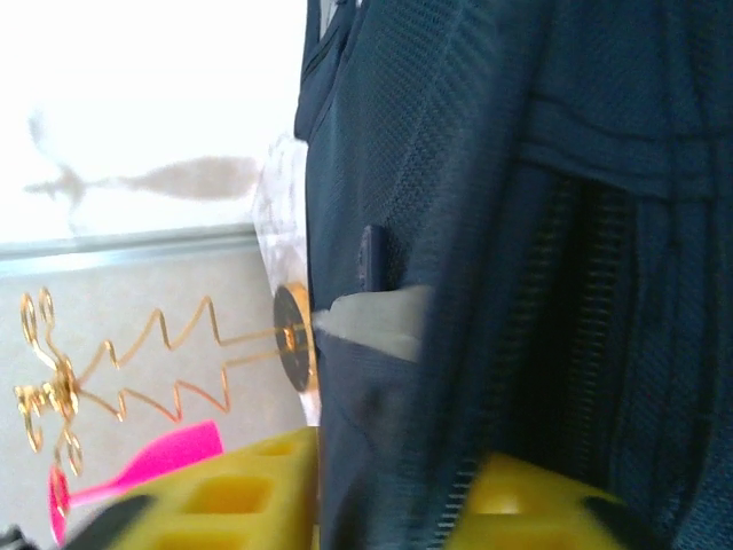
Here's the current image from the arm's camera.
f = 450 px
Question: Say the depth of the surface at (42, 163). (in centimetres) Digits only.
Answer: 54.8

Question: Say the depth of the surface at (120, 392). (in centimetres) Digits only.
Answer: 67.8

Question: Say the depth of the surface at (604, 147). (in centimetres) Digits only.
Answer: 6.6

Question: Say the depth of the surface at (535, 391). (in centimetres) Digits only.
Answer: 7.8

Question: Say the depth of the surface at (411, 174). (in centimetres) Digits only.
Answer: 8.5

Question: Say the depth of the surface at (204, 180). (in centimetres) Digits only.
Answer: 68.8

